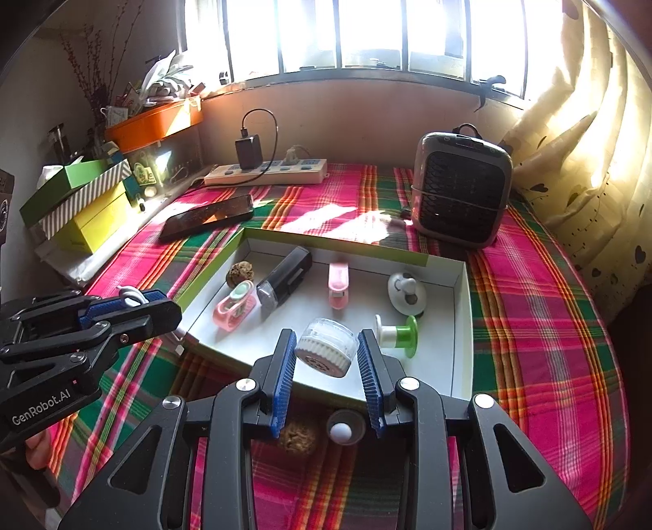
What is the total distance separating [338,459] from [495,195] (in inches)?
11.11

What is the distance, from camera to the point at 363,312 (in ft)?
0.712

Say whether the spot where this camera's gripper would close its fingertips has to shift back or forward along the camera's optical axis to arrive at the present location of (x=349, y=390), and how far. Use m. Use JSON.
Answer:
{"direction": "forward", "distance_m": 0.038}

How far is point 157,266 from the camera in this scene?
289 mm

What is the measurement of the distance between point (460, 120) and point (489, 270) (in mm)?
351

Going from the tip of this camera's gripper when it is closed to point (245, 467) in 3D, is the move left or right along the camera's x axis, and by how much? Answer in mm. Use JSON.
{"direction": "left", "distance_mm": 21}

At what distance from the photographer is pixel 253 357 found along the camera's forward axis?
7.51 inches

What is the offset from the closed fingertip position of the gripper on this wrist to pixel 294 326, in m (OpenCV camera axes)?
(-0.026, 0.009, 0.082)

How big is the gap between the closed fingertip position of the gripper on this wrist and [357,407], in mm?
51

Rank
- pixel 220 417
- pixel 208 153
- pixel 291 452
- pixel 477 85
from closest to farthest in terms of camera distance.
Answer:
1. pixel 220 417
2. pixel 291 452
3. pixel 477 85
4. pixel 208 153

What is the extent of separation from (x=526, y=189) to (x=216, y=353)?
1.970 feet

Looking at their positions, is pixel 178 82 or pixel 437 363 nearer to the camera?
pixel 437 363

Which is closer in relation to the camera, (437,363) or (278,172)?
(437,363)

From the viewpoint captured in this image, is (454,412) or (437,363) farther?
(437,363)

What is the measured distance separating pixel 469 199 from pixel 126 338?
1.013ft

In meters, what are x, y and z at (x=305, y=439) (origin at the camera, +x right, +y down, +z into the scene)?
(-0.011, 0.098, 0.126)

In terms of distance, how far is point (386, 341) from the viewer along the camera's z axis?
0.169 m

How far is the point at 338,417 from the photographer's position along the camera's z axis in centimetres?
14.2

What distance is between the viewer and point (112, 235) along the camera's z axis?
1.247ft

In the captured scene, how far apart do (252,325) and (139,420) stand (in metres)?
0.141

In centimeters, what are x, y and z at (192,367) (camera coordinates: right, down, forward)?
(-11.3, 8.1, 18.4)

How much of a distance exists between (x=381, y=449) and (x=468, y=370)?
0.079 meters

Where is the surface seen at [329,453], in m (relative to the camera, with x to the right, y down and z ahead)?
(0.004, 0.119, 0.135)

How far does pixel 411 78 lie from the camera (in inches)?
14.44

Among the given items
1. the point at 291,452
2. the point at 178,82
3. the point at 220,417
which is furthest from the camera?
the point at 178,82

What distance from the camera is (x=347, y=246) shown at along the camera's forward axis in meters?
0.242

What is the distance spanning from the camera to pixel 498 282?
0.234m
